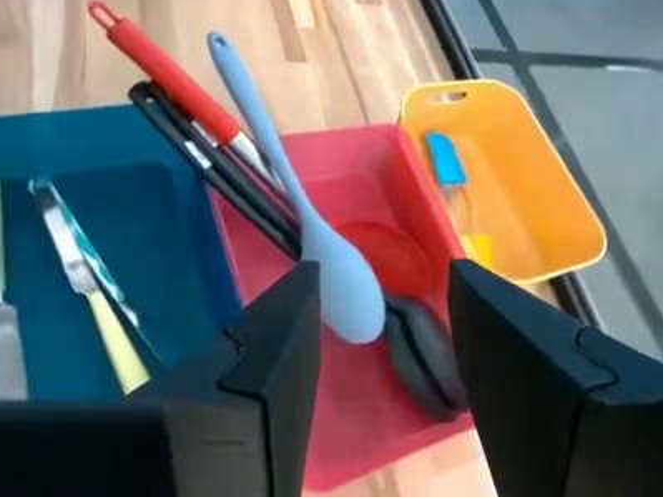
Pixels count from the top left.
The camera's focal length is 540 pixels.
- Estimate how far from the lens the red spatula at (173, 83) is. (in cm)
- about 38.1 centimeters
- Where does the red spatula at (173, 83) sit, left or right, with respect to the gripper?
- left
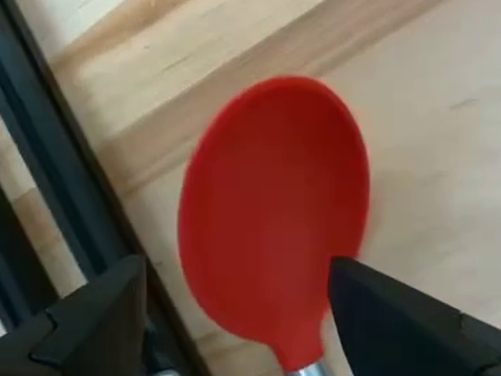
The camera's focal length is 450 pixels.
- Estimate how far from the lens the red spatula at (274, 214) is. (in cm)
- about 15.0 centimeters
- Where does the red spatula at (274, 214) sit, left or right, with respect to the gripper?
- right
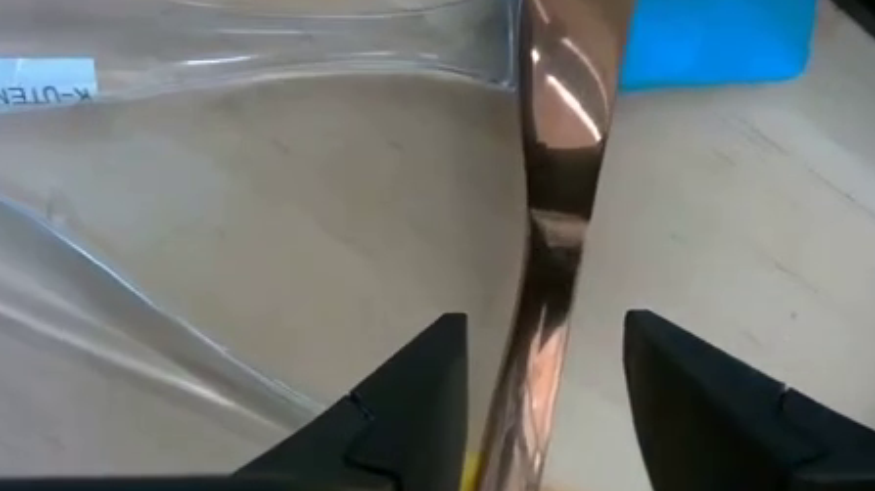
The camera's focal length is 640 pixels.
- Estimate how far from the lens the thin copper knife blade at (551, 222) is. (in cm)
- about 11.5 centimeters
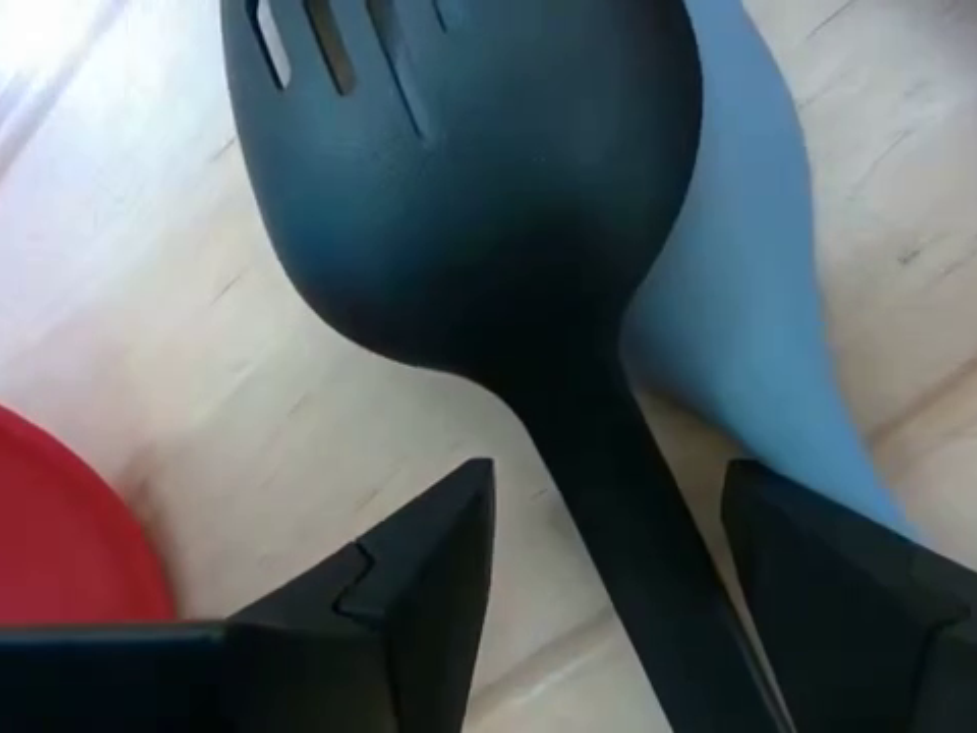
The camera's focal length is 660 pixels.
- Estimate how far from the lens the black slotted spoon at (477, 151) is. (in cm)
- about 8.9 centimeters
